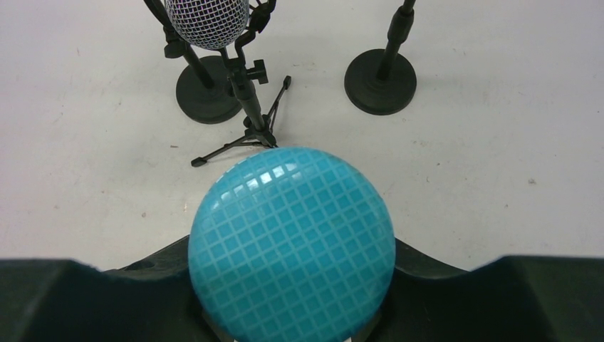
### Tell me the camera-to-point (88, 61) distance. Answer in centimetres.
52.2 centimetres

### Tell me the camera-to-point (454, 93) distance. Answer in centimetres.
47.5 centimetres

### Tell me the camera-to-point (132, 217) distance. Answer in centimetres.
44.9 centimetres

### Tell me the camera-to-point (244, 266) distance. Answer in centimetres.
7.4 centimetres

